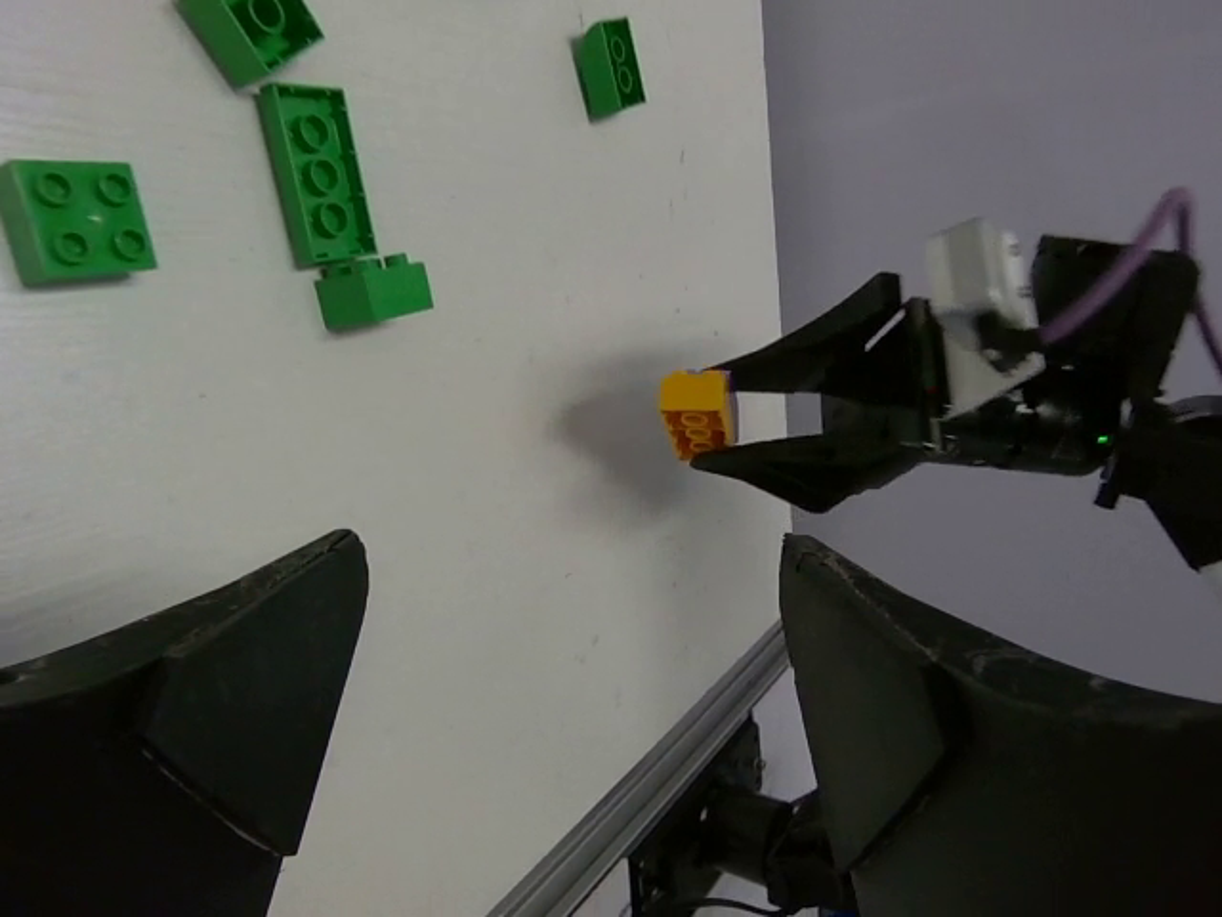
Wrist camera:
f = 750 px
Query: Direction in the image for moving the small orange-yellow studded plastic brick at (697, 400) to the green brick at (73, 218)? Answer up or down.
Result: up
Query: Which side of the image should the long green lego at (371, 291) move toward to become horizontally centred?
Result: right
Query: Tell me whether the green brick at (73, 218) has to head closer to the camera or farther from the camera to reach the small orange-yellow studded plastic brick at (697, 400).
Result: farther
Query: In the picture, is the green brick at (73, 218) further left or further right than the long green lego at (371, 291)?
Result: left
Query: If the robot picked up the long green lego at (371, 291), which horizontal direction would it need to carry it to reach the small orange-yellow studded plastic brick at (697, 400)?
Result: right
